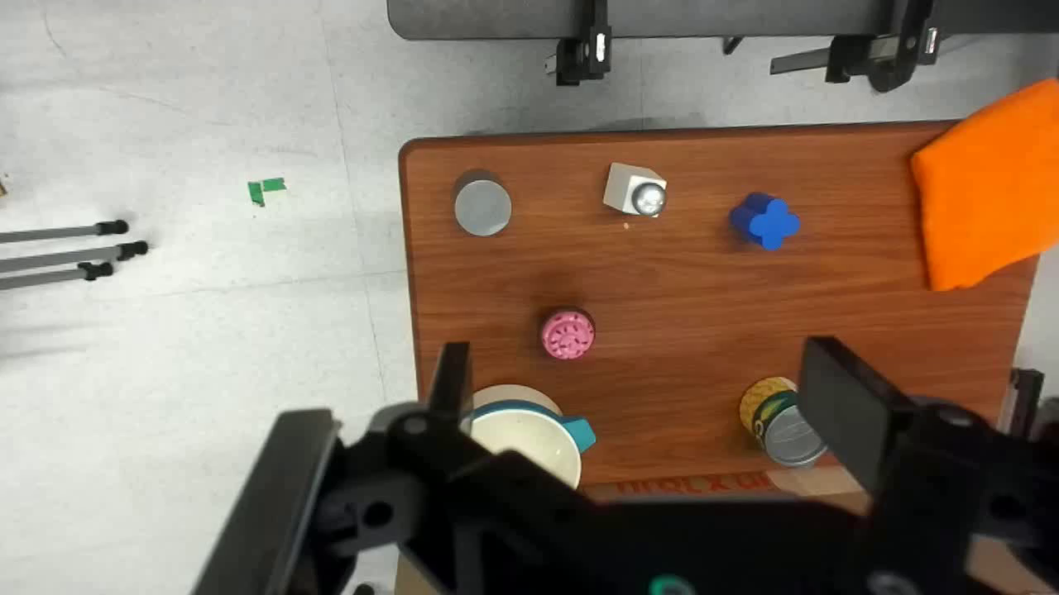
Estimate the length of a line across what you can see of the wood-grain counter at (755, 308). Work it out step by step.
True size: about 60.9 cm
Opposite edges: (412, 320), (1028, 299)
Size in the image = sqrt((1028 - 412)^2 + (320 - 299)^2) = 616 px
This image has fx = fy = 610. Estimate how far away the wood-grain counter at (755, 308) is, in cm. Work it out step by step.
Depth = focal length * true size / size in the image = 610 * 60.9 / 616 = 60.3 cm
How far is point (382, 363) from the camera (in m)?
1.359
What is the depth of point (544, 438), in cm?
53.5
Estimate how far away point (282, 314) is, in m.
1.291
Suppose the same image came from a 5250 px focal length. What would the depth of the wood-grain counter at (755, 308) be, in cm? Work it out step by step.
Depth = focal length * true size / size in the image = 5250 * 60.9 / 616 = 519.0 cm
